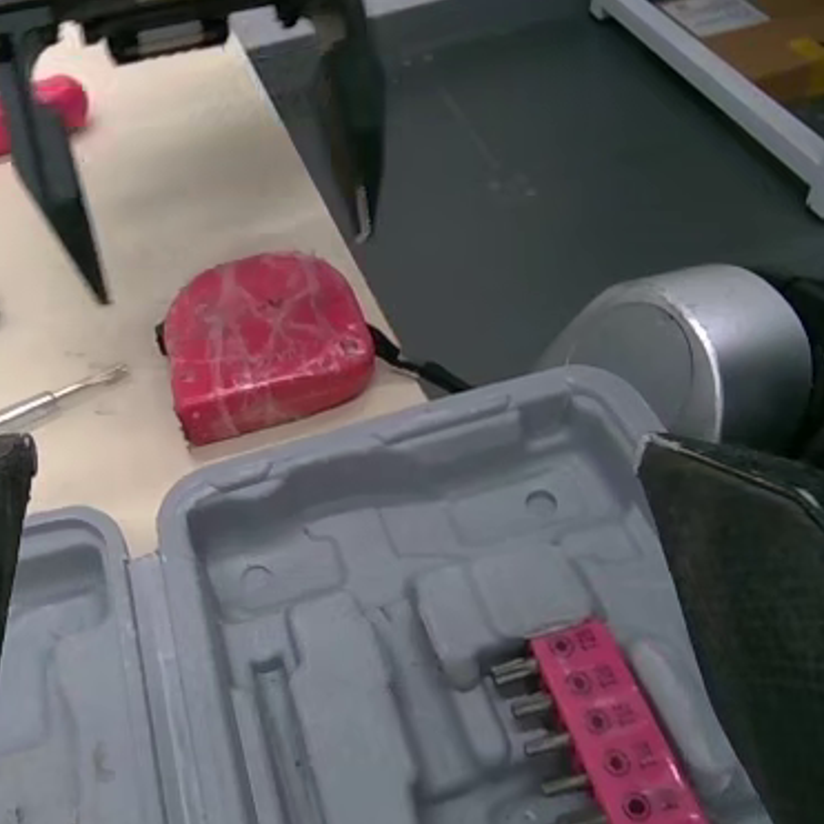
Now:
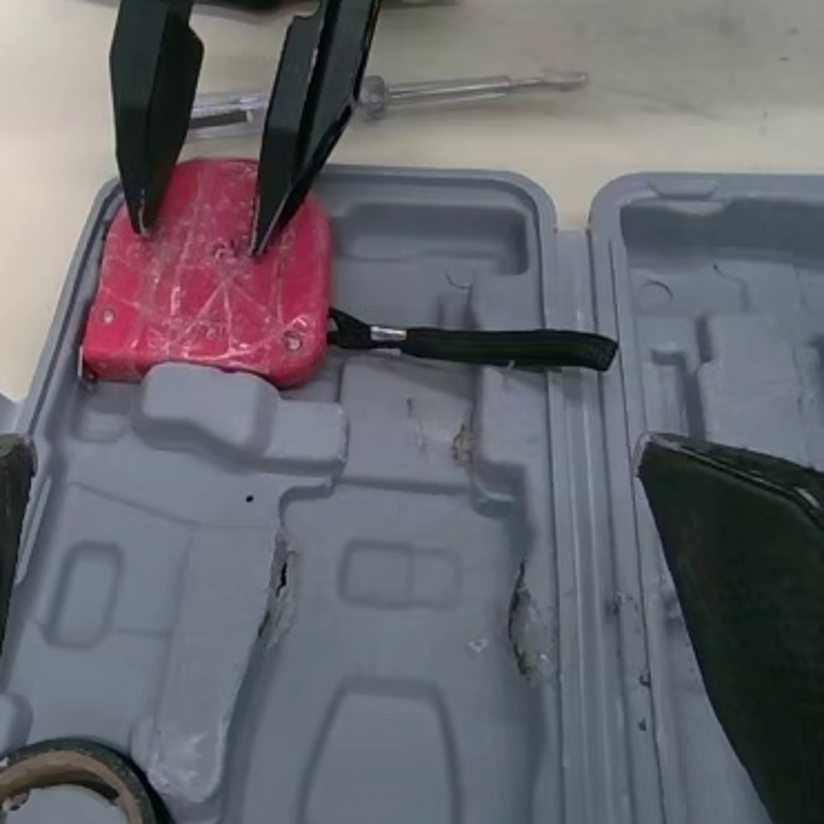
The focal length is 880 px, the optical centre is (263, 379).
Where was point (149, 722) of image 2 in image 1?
out of view
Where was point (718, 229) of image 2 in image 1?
[290, 500]
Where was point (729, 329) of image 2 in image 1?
[310, 621]
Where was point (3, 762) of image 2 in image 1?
out of view
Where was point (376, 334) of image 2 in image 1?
out of view
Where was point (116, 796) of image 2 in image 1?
out of view
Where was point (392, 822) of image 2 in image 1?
out of view
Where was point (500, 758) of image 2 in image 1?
out of view
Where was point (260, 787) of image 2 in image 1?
out of view
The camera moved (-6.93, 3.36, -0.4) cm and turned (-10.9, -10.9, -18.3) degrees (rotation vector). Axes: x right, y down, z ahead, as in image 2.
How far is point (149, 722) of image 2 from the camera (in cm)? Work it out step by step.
Match in image 1: out of view, so can't triangulate
Depth ≈ 16.8 cm
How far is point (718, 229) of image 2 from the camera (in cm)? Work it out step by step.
Match in image 1: (290, 500)
Lens distortion: small
Corrected for the turn = (290, 500) rotated by (10.9, 10.9, 18.3) degrees = (444, 364)
Parallax in x = 444 - 718 = -274 px
Pixels from centre = 444 - 263 = 181 px
Depth = (focal length × move right - pixels from centre × move ahead) / parallax = (880 × (-6.93) - 181 × (-0.4)) / (-274) = (-6098.4 - (-72.4)) / (-274) = -6026 / (-274) = 22.0 cm
